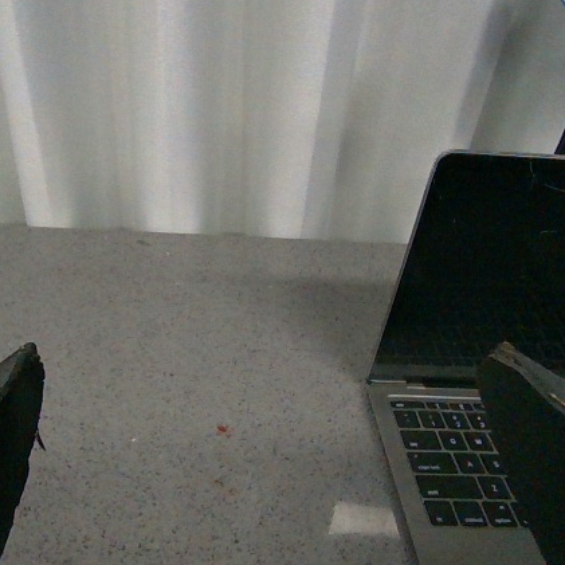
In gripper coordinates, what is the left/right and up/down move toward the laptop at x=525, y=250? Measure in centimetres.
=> 20.4 to the right; 11.1 down
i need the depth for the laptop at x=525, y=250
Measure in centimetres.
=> 36.1
